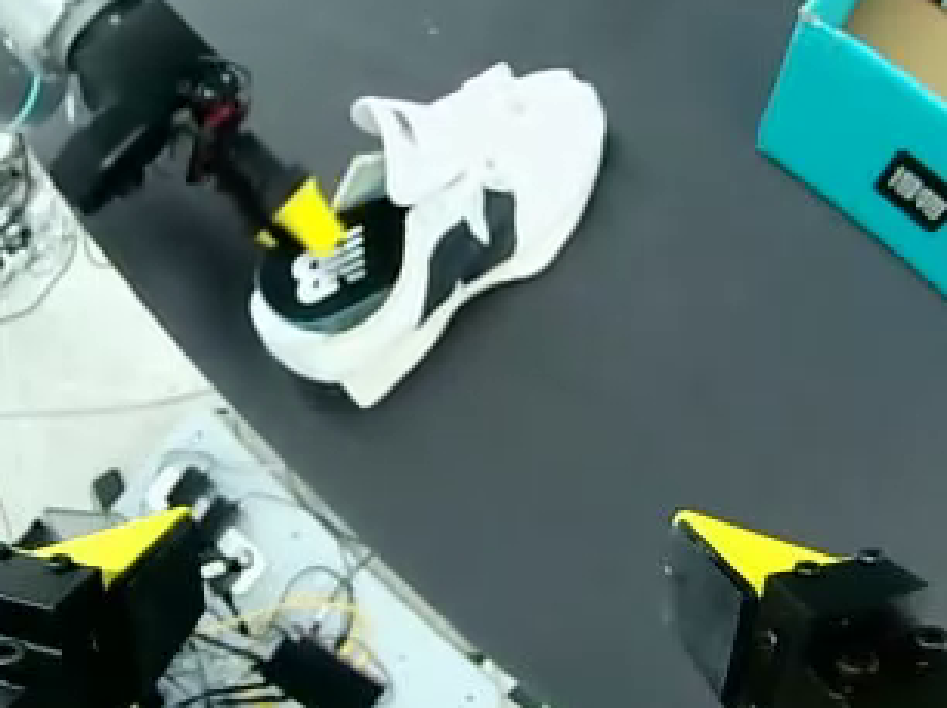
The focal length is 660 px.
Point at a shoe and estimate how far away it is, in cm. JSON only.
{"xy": [481, 183], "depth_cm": 40.9}
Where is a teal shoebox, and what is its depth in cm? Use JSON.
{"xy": [923, 199], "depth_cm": 34.5}
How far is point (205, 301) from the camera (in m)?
0.517
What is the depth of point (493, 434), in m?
0.437
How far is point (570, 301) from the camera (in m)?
0.455
